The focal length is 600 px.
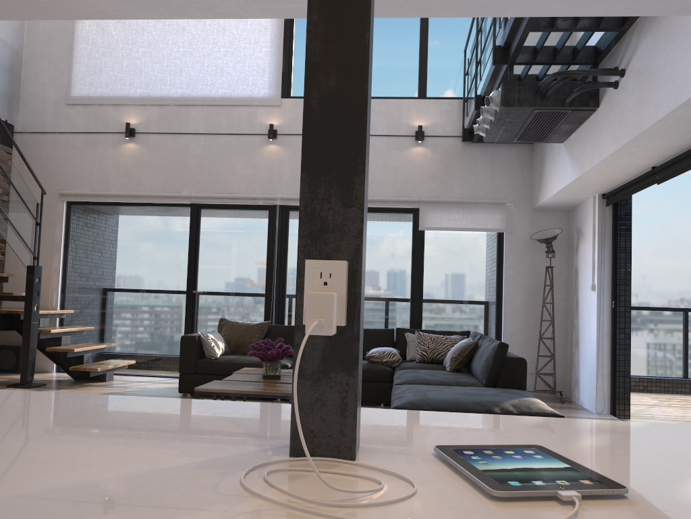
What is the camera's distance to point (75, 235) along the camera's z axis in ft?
23.6

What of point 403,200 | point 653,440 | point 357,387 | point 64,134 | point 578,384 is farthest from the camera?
point 64,134

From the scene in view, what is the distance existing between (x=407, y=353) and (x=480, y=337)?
87cm

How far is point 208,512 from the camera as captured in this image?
0.65 metres

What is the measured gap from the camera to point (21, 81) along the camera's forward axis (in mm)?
7286

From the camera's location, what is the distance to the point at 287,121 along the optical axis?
22.9 ft

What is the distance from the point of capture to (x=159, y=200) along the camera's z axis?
23.1 ft

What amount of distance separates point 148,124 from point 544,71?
4.58 metres

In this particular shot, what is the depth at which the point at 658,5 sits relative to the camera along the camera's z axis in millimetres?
2494

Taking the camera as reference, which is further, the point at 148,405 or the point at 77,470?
the point at 148,405

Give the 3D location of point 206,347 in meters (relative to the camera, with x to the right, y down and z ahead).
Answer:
(-1.33, 0.76, 5.74)

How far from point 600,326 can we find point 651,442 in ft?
16.0

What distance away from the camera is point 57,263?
7121mm

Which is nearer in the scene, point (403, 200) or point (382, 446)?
point (382, 446)

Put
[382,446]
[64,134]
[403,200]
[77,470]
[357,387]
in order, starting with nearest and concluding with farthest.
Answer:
1. [77,470]
2. [357,387]
3. [382,446]
4. [403,200]
5. [64,134]

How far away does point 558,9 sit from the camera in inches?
101

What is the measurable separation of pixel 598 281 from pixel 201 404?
16.6 feet

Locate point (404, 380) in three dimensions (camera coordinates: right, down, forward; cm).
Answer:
(45, 86, 461)

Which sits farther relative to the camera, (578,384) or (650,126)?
(578,384)

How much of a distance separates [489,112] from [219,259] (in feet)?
11.9

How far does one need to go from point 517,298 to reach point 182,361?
11.9 ft

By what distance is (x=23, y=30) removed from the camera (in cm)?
731

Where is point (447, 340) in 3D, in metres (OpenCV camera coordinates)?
(0.99, 0.71, 5.86)
